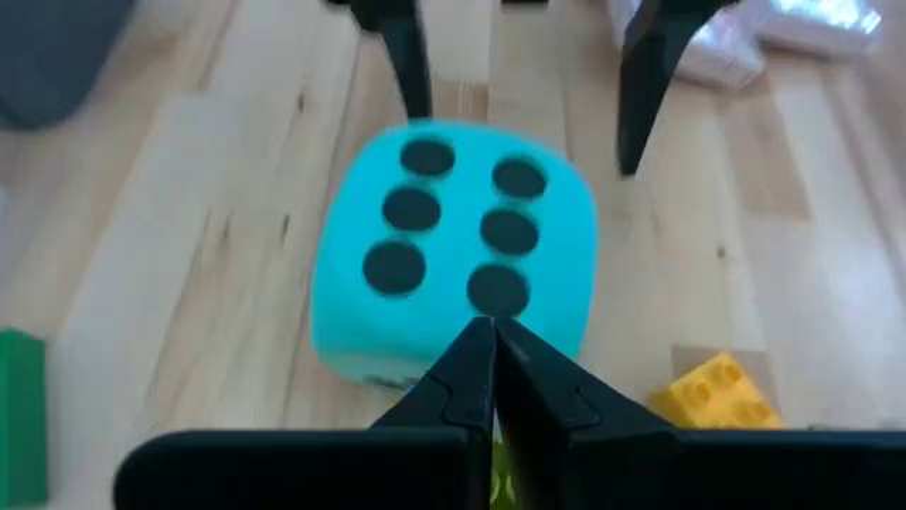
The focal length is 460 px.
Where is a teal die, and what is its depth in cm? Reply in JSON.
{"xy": [460, 234], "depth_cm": 13.3}
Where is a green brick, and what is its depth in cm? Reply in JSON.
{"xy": [23, 395], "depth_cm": 16.6}
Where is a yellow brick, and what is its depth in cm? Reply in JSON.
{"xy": [712, 398], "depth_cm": 17.7}
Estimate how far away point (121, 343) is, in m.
0.19
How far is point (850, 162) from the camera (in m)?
0.26
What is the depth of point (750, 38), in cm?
26.9
